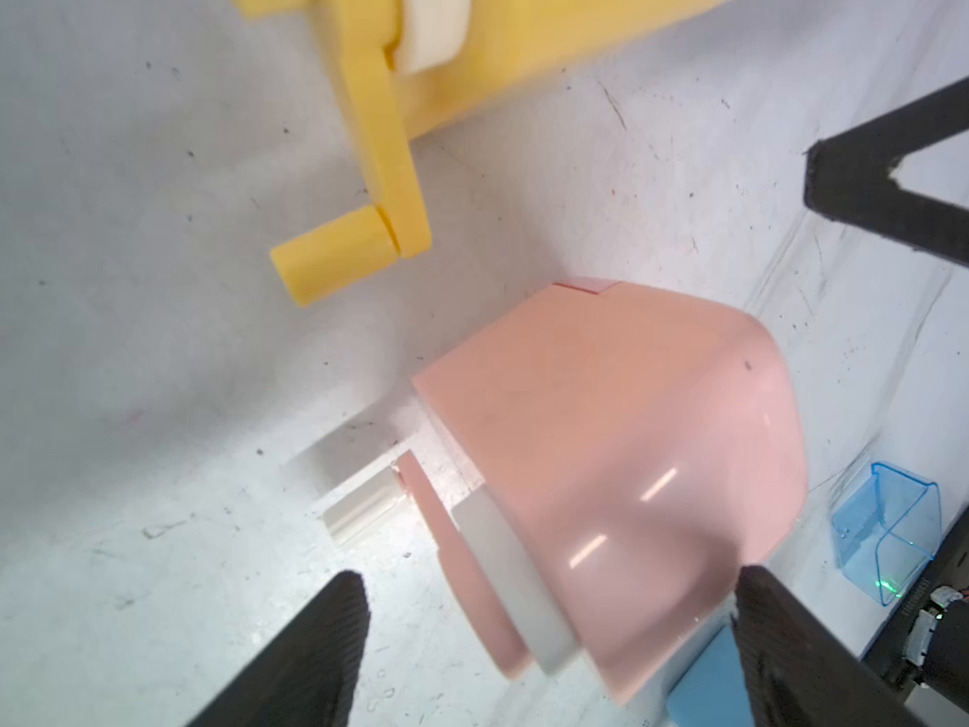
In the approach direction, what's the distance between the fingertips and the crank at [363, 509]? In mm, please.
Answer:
33 millimeters ahead.
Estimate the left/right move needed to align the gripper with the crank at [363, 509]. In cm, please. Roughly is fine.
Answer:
That's 4 centimeters left.
